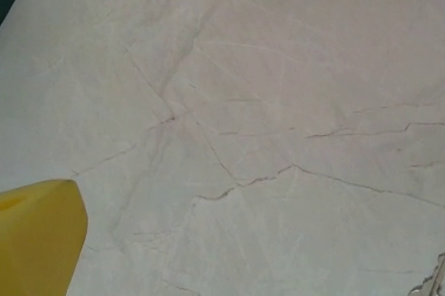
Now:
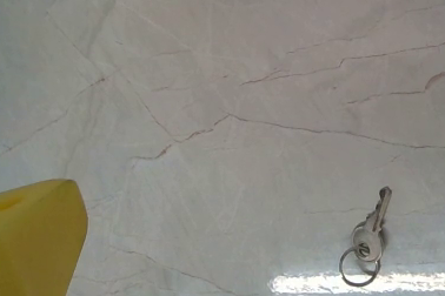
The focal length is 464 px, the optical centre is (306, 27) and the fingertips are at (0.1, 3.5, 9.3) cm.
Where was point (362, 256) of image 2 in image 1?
out of view
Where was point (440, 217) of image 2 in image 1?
out of view
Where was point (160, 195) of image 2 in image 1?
[218, 236]
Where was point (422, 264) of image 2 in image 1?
out of view
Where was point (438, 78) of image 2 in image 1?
out of view
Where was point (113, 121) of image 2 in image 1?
[179, 159]
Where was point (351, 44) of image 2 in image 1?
[418, 110]
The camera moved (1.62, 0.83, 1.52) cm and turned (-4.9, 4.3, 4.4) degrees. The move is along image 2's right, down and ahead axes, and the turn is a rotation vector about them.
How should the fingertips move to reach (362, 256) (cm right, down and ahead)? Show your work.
Match in image 1: out of view, so can't triangulate
Depth ≈ 18.4 cm
Right of the camera = (x − centre x) × depth ÷ focal length = (362 − 306) × 18.4 ÷ 464 = 2.2 cm
Down from the camera = (y − centre y) × depth ÷ focal length = (256 − 27) × 18.4 ÷ 464 = 9.1 cm
Offset = (right, down, depth) − fingertips = (2.2, 9.1, 18.4) − (0.1, 3.5, 9.3) = (2.1, 5.6, 9.1) cm
Would the fingertips close on that exact spot? no
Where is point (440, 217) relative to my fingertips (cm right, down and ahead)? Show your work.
Match in image 1: out of view, so can't triangulate
Depth ≈ 17.0 cm
Right of the camera = (x − centre x) × depth ÷ focal length = (440 − 306) × 17.0 ÷ 464 = 4.9 cm
Down from the camera = (y − centre y) × depth ÷ focal length = (217 − 27) × 17.0 ÷ 464 = 7.0 cm
Offset = (right, down, depth) − fingertips = (4.9, 7.0, 17.0) − (0.1, 3.5, 9.3) = (4.8, 3.5, 7.7) cm
Would the fingertips close on that exact spot? no
